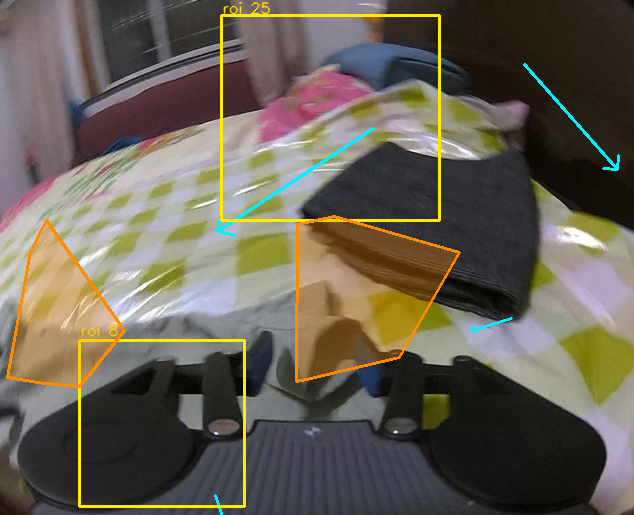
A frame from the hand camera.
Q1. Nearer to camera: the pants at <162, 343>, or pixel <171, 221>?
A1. The pants at <162, 343>.

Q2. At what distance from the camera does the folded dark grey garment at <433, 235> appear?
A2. 24.6 centimetres.

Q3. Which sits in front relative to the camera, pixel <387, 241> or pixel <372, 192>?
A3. Pixel <387, 241>.

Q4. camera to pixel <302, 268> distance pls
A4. 28.9 centimetres.

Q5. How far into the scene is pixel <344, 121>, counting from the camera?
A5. 54.4 centimetres.

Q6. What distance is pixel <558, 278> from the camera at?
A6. 20.2 centimetres.

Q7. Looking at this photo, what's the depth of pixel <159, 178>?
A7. 62.5 centimetres.

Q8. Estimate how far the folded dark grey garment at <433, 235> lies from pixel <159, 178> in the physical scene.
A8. 62.5 centimetres.

